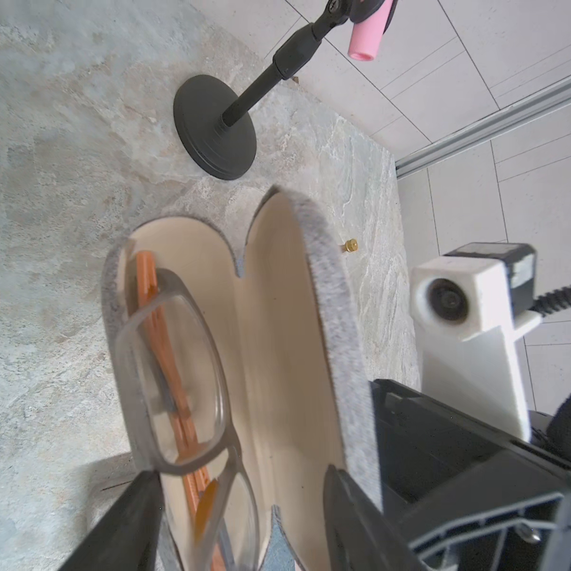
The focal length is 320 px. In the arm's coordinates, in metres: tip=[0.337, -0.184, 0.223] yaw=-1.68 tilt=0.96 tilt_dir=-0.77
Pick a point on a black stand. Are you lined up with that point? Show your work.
Black stand: pixel (218, 137)
Going straight down, the gripper lands at: (68, 420)
Gap right in the image ~ 0.117 m
Gap up in the image ~ 0.287 m
Image right, in the arm's axes = (cos(yaw), sin(yaw)) = (cos(-1.68), sin(-1.68)) = (-0.109, -0.994)
Image up, in the arm's axes = (-sin(yaw), cos(yaw)) = (0.994, -0.109)
Move = gap right * image right + gap up * image up = 0.117 * (-0.109, -0.994) + 0.287 * (0.994, -0.109) = (0.273, -0.148) m
Goal = tip + move = (0.337, -0.184) + (0.273, -0.148) = (0.610, -0.332) m
Length of the move = sqrt(0.273**2 + (-0.148)**2) = 0.311 m
Lined up (within 0.02 m)? 0.311 >= 0.02, so no
